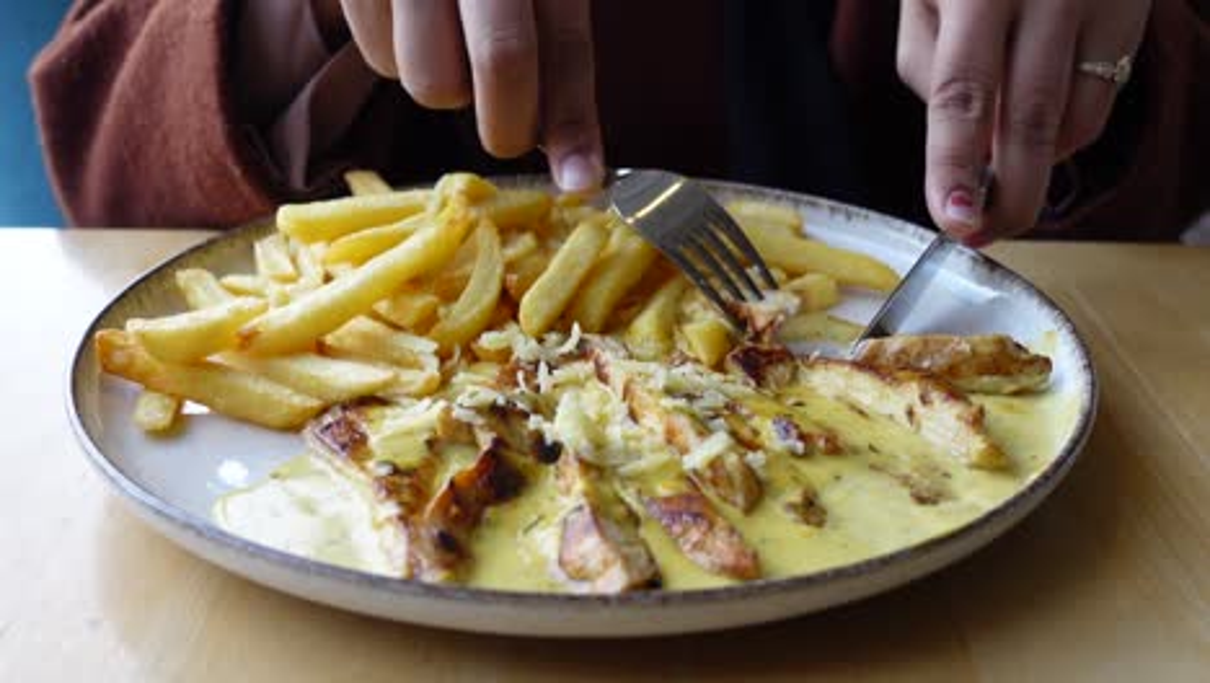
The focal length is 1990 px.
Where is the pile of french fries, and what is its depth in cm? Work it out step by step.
Location: (438, 296)
Edges: (96, 342), (880, 265)
Size in pixels = √((880 − 96)² + (342 − 265)²) = 788 px
Actual size ≈ 23.0 cm
Depth = focal length × actual size ÷ size in pixels = 1990 × 23.0 ÷ 788 = 58.1 cm
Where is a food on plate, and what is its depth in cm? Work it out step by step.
Location: (577, 397)
Edges: (96, 350), (1050, 451)
Size in pixels = √((1050 − 96)² + (451 − 350)²) = 959 px
Actual size ≈ 25.6 cm
Depth = focal length × actual size ÷ size in pixels = 1990 × 25.6 ÷ 959 = 53.1 cm
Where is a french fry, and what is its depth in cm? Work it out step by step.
Location: (355, 288)
Edges: (244, 350), (469, 223)
Size in pixels = √((469 − 244)² + (350 − 223)²) = 258 px
Actual size ≈ 7.2 cm
Depth = focal length × actual size ÷ size in pixels = 1990 × 7.2 ÷ 258 = 55.5 cm
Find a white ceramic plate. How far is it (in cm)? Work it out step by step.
Location: (254, 451)
Edges: (115, 490), (1092, 420)
Size in pixels = √((1092 − 115)² + (490 − 420)²) = 980 px
Actual size ≈ 24.9 cm
Depth = focal length × actual size ÷ size in pixels = 1990 × 24.9 ÷ 980 = 50.6 cm
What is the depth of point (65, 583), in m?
0.48
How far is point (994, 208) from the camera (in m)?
0.57
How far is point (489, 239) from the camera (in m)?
0.59
